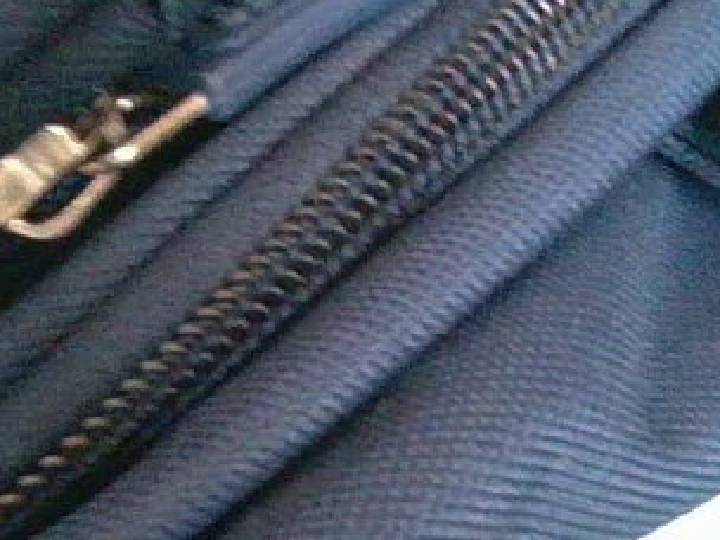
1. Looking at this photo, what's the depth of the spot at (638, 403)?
64mm.
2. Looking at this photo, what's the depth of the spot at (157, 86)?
65mm.
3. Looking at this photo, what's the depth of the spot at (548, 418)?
60mm.
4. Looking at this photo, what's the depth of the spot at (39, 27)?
65mm.
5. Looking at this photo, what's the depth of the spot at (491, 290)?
64mm.
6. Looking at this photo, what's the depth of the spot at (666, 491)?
63mm.
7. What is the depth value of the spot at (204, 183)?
62mm.
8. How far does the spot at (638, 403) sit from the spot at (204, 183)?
33mm.
